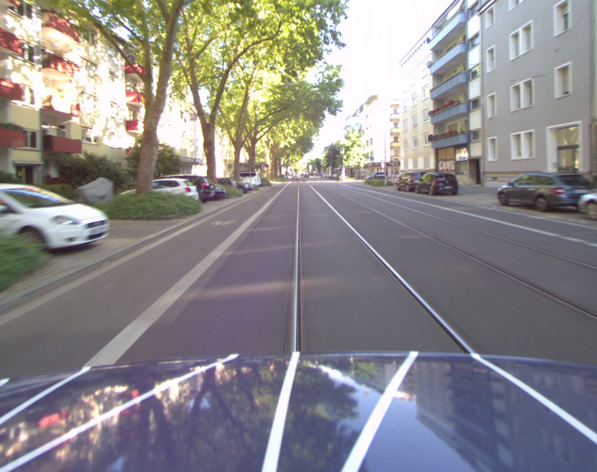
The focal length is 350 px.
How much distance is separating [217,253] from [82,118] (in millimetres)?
25736

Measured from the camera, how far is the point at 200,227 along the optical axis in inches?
466

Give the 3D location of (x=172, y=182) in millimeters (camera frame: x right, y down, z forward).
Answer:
(-6191, -2689, 16941)

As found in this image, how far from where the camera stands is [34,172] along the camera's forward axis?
22.4 meters

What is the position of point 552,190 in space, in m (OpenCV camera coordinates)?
(9.12, -1.69, 12.47)

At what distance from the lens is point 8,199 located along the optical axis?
820 cm

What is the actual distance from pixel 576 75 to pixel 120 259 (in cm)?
2287

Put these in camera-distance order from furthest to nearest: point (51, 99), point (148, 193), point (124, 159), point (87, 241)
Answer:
1. point (124, 159)
2. point (51, 99)
3. point (148, 193)
4. point (87, 241)

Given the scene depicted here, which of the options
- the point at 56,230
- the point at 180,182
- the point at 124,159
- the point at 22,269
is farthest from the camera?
the point at 124,159

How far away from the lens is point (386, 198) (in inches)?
797

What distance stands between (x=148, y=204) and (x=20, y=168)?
558 inches

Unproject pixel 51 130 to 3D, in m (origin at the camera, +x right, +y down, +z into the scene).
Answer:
(-18.17, -7.80, 24.57)

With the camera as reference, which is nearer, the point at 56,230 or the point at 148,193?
the point at 56,230

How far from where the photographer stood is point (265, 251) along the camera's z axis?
7670mm

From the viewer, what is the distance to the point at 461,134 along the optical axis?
30.1 metres

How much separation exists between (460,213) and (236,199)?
1481 centimetres

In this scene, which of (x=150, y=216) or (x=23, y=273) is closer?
(x=23, y=273)

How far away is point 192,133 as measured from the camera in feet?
212

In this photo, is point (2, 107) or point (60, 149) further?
point (60, 149)

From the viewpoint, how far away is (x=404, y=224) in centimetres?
1077

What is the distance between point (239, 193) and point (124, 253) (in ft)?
57.4

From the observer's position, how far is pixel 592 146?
17346 mm

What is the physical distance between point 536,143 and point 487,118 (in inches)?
243
